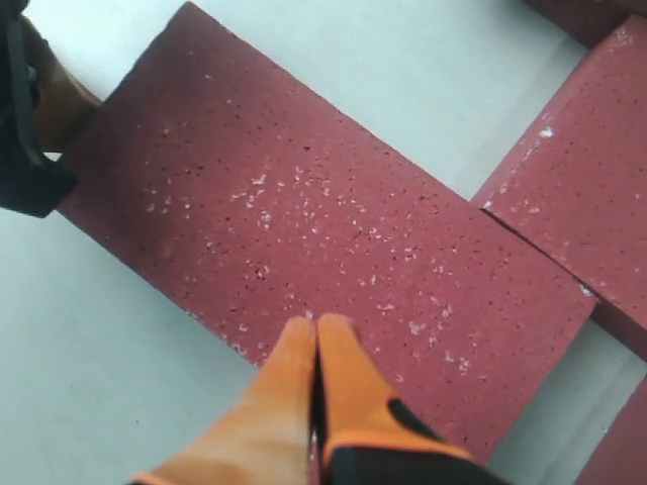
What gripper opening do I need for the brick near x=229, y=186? 0.114 meters
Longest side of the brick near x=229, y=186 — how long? 0.233 meters
